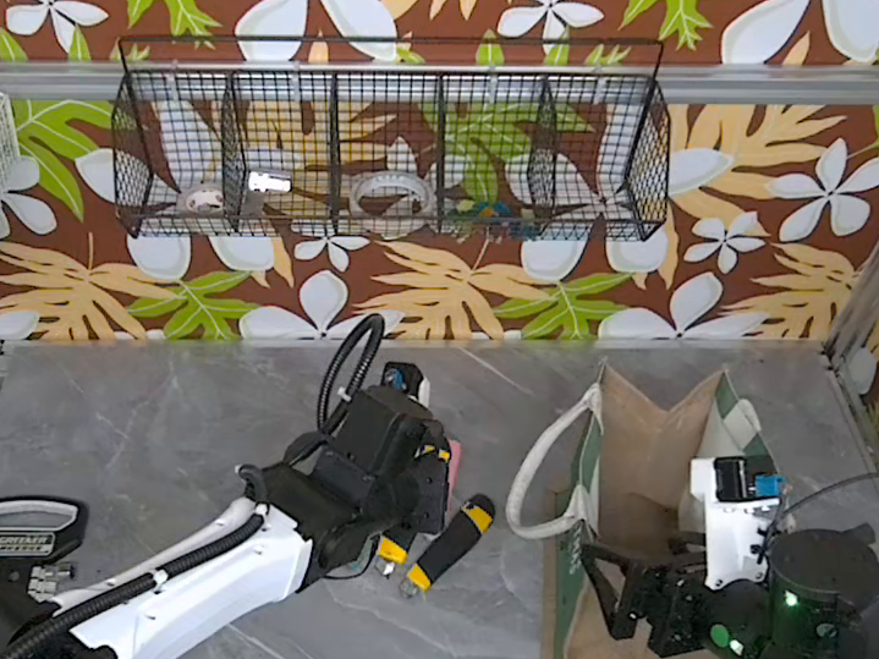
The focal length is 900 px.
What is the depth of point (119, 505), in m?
1.069
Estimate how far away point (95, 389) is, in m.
1.180
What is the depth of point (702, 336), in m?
1.235
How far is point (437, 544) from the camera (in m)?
1.022
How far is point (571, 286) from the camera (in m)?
1.183
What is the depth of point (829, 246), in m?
1.138
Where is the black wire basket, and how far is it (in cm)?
(463, 136), 97.9 cm
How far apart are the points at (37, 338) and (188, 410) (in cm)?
27.3
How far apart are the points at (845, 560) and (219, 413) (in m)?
0.793
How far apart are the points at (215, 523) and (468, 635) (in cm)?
45.5
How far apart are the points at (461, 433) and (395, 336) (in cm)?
20.6
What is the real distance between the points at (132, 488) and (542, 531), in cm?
50.9
